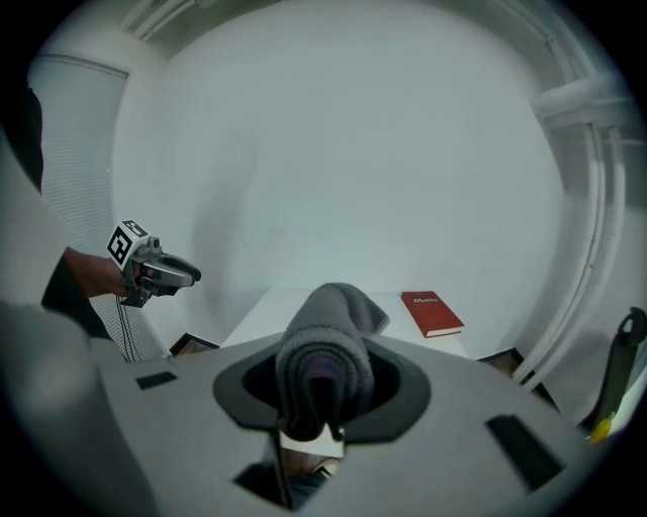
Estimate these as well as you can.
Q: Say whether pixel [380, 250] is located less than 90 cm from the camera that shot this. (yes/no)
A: Yes
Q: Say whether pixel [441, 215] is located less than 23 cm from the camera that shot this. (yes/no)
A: No
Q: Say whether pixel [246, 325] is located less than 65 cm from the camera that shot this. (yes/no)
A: Yes
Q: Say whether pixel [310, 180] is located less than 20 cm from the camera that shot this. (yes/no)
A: No
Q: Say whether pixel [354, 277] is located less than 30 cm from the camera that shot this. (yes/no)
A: No
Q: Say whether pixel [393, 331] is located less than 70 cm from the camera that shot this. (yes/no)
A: Yes
